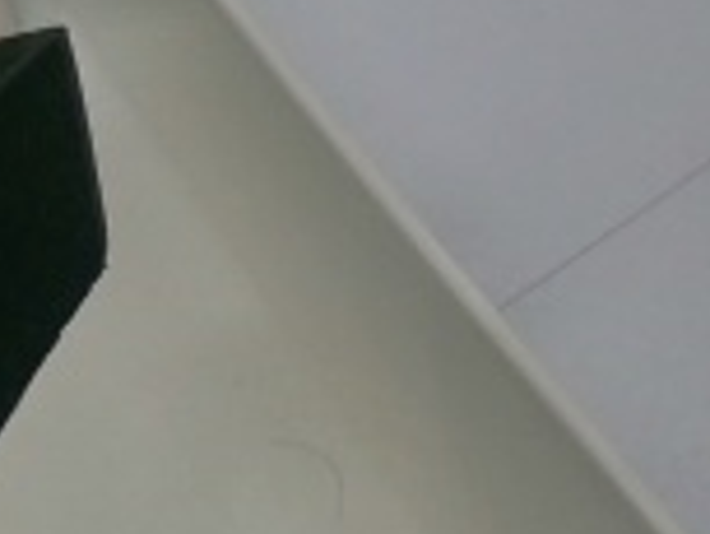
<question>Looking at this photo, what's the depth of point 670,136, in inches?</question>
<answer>Roughly 10.9 in.</answer>
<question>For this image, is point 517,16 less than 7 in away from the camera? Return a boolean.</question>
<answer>False</answer>
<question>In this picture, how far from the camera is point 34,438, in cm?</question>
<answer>23.0 cm or so.</answer>
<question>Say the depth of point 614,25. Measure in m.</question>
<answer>Around 0.295 m.</answer>
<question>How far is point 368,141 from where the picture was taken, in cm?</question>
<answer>Its depth is about 27.1 cm.</answer>
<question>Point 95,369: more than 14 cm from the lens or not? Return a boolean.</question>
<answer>True</answer>
